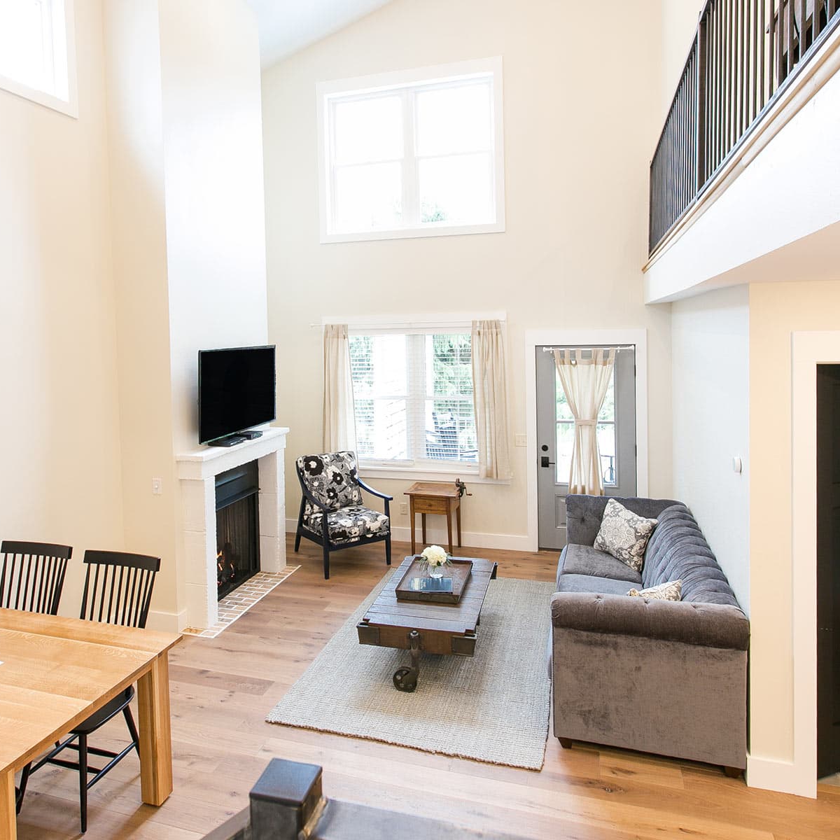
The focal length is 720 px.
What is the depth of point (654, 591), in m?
3.756
